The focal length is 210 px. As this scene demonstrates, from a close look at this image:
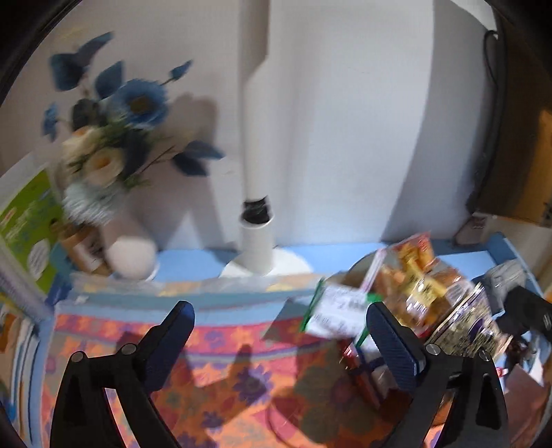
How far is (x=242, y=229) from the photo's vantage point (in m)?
0.28

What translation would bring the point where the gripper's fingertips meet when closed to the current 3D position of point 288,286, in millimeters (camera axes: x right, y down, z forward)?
(17, 33, 178)

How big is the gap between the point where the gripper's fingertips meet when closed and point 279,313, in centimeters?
15.2

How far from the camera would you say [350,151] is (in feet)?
0.93

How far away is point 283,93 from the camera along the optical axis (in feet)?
0.73

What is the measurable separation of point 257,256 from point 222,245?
0.12 metres

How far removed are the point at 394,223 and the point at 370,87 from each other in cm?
27.1

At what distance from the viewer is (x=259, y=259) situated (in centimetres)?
31.3

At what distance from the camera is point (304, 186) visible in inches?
12.64

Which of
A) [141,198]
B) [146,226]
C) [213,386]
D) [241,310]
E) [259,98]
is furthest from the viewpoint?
[146,226]

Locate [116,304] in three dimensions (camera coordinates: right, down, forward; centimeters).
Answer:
(-27.5, 10.9, 27.4)

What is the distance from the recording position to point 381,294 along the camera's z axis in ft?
0.74

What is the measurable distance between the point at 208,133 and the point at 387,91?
263mm

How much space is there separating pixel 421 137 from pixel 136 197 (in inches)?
19.49

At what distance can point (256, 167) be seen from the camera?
0.23 meters

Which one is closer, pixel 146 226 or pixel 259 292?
pixel 259 292

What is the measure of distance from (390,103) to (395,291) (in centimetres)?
26.1

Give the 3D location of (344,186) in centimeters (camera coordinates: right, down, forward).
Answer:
(11.1, -8.9, 32.6)

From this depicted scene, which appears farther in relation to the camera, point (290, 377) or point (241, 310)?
point (241, 310)

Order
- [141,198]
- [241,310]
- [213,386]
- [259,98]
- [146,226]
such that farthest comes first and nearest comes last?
[146,226] > [141,198] > [241,310] > [213,386] > [259,98]

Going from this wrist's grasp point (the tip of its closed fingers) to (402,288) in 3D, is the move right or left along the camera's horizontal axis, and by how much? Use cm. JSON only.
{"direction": "right", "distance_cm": 14.5}

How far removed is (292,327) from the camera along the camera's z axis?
0.26 metres

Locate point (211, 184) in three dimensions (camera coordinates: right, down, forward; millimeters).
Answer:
(-101, -88, 306)

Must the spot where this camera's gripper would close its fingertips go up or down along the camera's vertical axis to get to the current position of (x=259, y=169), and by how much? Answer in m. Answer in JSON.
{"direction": "up", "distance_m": 0.117}

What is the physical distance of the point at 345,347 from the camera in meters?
0.19

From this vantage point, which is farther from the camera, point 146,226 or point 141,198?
point 146,226

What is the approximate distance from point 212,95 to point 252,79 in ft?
0.31
